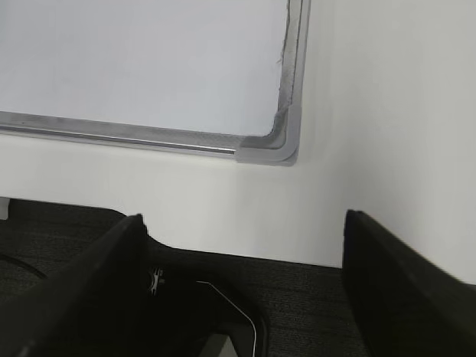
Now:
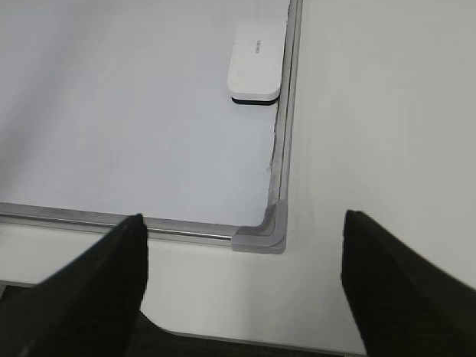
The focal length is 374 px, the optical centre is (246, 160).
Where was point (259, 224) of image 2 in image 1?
[268, 133]
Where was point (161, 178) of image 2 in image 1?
[149, 75]
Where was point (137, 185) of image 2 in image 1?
[121, 84]
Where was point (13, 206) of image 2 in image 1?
out of view
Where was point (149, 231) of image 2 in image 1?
[141, 142]
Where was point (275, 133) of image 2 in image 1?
[288, 12]
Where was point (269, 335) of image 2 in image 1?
[279, 254]
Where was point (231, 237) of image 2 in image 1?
[235, 151]
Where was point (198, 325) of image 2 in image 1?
[203, 243]
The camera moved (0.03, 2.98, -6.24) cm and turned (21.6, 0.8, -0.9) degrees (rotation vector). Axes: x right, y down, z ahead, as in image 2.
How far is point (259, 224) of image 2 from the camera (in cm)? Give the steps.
Same point in image 1: (268, 133)
Lens distortion: small
Without the rotation = (268, 133) rotated by (-21.6, -0.8, 0.9) degrees = (263, 278)
Disparity in y = 278 - 224 = 54 px
Pixels from centre = 278 - 160 = 118 px
Depth = (focal length · move down - pixels from centre · move ahead) / disparity = (374 · 2.98 - 118 · (-6.24)) / 54 = (1114.52 - (-736.32)) / 54 = 1850.84 / 54 = 34.3 cm
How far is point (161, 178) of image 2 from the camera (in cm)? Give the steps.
Same point in image 1: (149, 75)
Lens distortion: small
Without the rotation = (149, 75) rotated by (-21.6, -0.8, 0.9) degrees = (145, 216)
Disparity in y = 216 - 178 = 38 px
Pixels from centre = 216 - 160 = 56 px
Depth = (focal length · move down - pixels from centre · move ahead) / disparity = (374 · 2.98 - 56 · (-6.24)) / 38 = (1114.52 - (-349.44)) / 38 = 1463.96 / 38 = 38.5 cm
